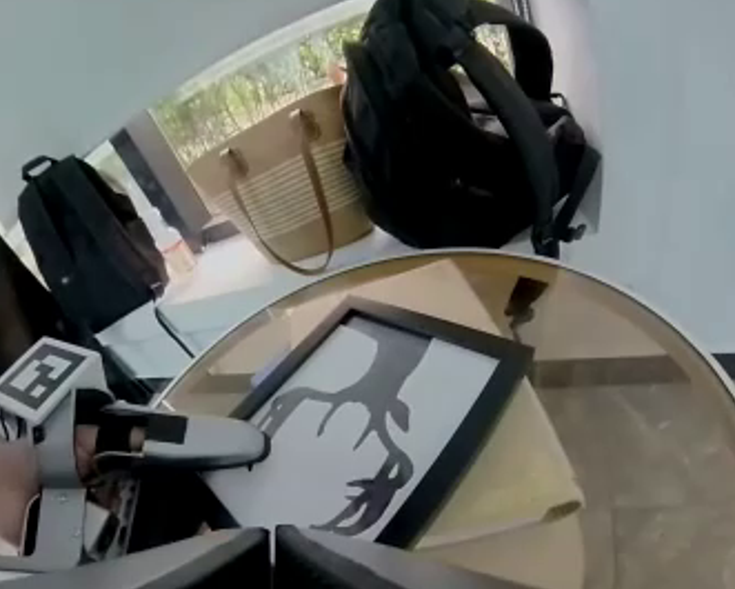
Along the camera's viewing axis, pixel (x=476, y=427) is 0.18 m out.
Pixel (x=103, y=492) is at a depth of 0.14 m.
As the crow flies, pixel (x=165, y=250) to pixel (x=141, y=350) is 0.41 m.
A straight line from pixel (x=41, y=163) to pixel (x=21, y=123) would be 0.20 m long.
